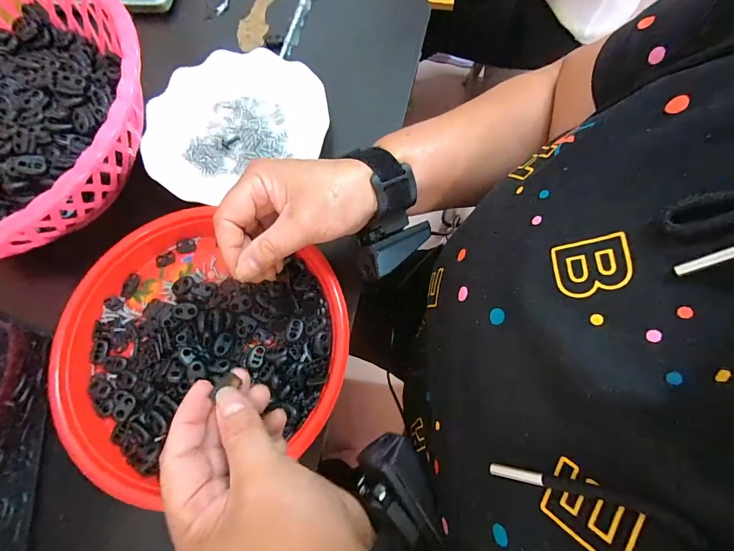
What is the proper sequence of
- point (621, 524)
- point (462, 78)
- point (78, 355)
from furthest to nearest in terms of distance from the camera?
1. point (462, 78)
2. point (78, 355)
3. point (621, 524)

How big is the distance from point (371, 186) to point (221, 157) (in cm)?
20.3

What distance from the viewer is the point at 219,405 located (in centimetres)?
20.8

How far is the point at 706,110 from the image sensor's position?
0.568 feet

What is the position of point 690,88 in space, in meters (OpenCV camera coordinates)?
(0.157, -0.091, 0.181)

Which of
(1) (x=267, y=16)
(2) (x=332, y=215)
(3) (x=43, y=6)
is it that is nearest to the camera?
(2) (x=332, y=215)

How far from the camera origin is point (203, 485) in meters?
0.194

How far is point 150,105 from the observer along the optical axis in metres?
0.383

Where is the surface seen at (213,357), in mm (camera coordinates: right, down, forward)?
(-129, 69, 314)

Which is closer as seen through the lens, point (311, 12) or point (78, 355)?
point (78, 355)

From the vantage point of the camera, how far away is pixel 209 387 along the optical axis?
215 millimetres

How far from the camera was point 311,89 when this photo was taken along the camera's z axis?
0.392 metres

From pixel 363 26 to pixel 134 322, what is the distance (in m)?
0.434

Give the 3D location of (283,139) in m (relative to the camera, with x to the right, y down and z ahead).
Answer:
(-0.088, -0.144, 0.394)

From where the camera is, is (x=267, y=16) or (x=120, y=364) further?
(x=267, y=16)

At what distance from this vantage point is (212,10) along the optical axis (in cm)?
45.7

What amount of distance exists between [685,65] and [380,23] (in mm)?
384

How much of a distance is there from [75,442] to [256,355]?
0.147 metres

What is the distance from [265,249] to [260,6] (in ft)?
1.256

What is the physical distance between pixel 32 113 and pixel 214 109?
155 mm

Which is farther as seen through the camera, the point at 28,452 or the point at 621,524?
the point at 28,452

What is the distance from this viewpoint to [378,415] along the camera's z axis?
39.66 inches

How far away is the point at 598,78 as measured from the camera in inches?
10.12
